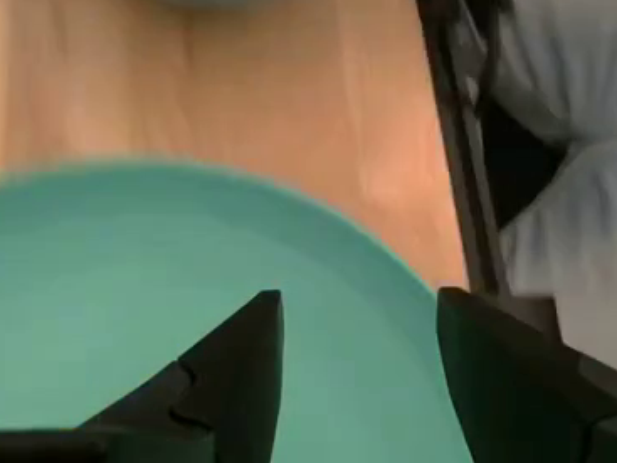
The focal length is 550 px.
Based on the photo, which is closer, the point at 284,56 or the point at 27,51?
the point at 27,51

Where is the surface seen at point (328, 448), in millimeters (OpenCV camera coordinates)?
(7, 77, 195)

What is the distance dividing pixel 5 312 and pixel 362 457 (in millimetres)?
132

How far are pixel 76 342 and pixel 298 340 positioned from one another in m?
0.077

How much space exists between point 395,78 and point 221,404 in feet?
0.706

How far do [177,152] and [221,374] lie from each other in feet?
0.500

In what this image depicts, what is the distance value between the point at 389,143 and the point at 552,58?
38.6cm

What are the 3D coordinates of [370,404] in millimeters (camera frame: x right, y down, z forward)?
(23, 64, 205)

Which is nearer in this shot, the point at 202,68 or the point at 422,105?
the point at 202,68

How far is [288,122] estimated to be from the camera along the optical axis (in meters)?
0.229

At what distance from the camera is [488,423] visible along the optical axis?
0.084 meters

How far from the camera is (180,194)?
202mm

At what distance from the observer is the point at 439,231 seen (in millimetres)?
238

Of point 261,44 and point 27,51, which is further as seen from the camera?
point 261,44

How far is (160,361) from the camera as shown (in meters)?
0.189

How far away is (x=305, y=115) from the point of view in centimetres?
23.2

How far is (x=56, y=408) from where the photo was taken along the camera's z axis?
0.176 m

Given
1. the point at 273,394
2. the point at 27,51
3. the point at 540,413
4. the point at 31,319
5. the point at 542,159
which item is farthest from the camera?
the point at 542,159

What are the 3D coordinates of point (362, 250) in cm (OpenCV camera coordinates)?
(2.1, 0.7, 21.4)

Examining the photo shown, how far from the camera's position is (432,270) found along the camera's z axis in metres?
0.232

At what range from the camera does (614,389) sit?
66mm

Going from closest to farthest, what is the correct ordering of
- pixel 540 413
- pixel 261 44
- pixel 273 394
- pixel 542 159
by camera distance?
pixel 540 413
pixel 273 394
pixel 261 44
pixel 542 159

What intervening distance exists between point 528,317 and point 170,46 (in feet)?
0.636
